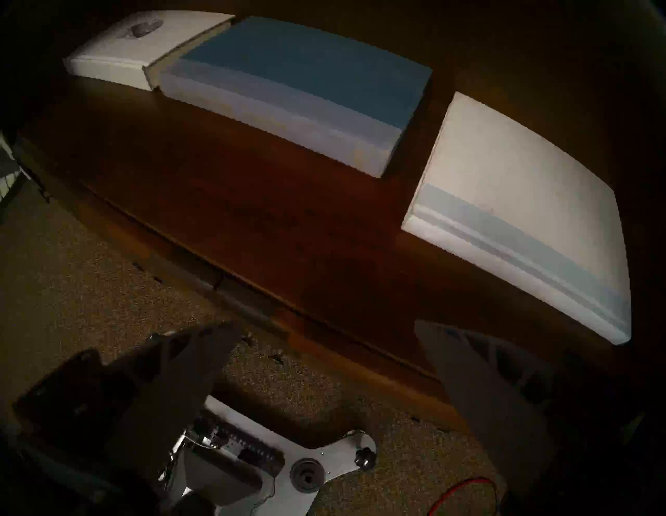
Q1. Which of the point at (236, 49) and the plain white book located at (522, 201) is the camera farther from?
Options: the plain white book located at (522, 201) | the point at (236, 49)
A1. the point at (236, 49)

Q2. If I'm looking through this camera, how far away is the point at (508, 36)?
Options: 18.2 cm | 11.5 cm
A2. 18.2 cm

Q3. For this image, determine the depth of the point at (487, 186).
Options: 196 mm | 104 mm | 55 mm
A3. 196 mm

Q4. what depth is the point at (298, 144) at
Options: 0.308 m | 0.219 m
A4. 0.219 m

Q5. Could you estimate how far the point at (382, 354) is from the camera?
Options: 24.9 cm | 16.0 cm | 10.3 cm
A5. 16.0 cm

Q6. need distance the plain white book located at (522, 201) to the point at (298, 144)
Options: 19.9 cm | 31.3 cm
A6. 19.9 cm

